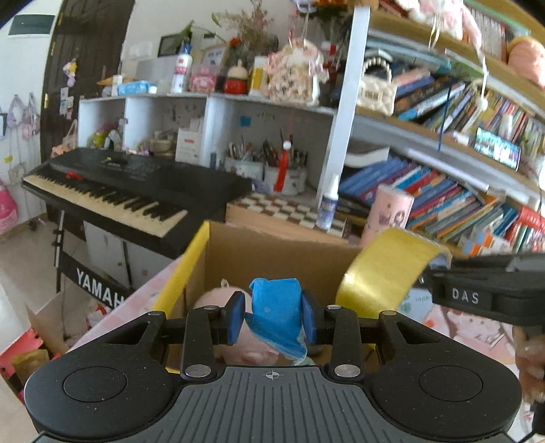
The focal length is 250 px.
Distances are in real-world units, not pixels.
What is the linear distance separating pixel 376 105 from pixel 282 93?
0.240m

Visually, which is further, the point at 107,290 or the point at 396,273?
the point at 107,290

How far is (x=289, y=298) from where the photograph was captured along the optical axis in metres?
0.135

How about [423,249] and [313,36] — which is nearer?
[423,249]

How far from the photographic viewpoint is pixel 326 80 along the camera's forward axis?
565 mm

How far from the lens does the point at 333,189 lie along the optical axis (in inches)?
20.21

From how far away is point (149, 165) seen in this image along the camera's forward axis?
73.5cm

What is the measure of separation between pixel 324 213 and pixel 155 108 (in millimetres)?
906

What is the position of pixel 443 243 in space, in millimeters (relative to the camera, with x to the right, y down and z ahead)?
(511, 27, 644)

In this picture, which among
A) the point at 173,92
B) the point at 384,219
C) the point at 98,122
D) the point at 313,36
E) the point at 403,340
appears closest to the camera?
the point at 403,340

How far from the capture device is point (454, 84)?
46.4 centimetres

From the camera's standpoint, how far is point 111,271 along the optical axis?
113.1cm

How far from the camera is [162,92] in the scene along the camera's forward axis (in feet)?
2.627

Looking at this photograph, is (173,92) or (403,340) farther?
(173,92)

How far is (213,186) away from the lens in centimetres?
66.6

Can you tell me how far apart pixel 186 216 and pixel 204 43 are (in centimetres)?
82.0

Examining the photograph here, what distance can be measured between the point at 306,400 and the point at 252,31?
892mm

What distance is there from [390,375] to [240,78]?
78.2 centimetres

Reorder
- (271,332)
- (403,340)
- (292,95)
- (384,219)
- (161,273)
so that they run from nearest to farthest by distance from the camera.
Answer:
1. (403,340)
2. (271,332)
3. (161,273)
4. (384,219)
5. (292,95)

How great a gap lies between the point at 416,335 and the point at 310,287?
0.278 m

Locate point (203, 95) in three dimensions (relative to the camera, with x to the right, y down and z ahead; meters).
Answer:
(-0.223, -0.438, 0.697)

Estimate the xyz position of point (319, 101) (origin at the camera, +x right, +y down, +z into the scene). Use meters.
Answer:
(0.119, -0.350, 0.597)

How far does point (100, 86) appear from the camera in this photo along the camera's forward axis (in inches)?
37.30
